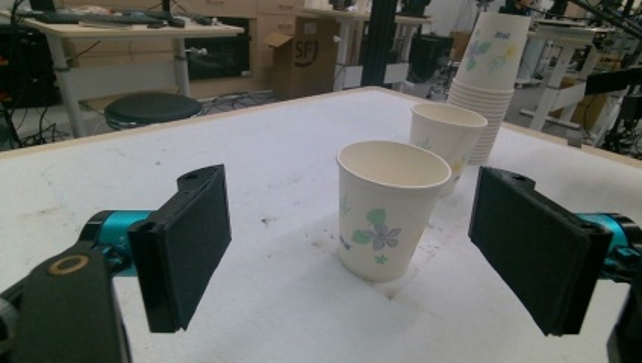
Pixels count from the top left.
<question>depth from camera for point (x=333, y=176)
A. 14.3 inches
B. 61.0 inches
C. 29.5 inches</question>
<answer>A.</answer>
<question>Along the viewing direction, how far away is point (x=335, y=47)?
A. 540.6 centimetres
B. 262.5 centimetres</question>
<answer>B.</answer>
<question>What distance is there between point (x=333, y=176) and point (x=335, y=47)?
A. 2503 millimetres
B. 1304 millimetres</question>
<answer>A.</answer>
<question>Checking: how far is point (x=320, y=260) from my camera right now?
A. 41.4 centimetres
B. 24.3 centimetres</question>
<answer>B.</answer>
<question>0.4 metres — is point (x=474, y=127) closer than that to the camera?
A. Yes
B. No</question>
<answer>A.</answer>
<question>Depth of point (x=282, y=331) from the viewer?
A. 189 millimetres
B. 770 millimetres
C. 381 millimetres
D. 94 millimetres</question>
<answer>A.</answer>
